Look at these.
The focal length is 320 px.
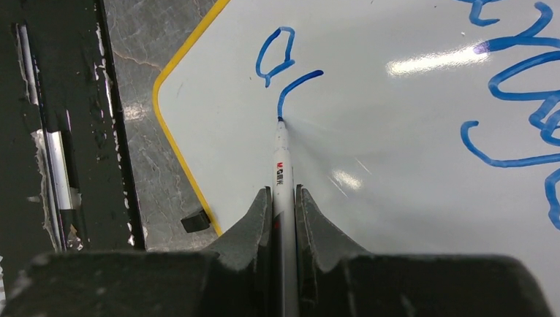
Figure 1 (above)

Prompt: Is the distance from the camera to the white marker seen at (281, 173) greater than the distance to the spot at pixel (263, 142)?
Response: No.

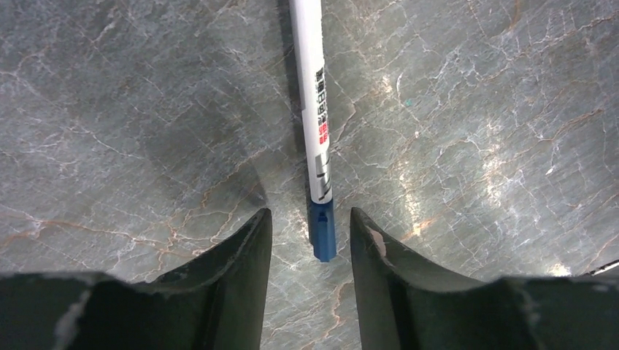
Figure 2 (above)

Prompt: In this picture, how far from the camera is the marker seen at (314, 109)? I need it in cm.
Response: 12.4

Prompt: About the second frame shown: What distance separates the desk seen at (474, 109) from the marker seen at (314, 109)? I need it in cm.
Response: 8.4

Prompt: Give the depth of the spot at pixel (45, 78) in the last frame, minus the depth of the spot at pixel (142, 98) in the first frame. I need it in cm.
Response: -18.2

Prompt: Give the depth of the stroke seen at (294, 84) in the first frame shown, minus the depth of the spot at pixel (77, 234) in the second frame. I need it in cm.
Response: 3.5

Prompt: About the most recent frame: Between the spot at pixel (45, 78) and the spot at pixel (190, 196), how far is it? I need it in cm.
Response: 6.5

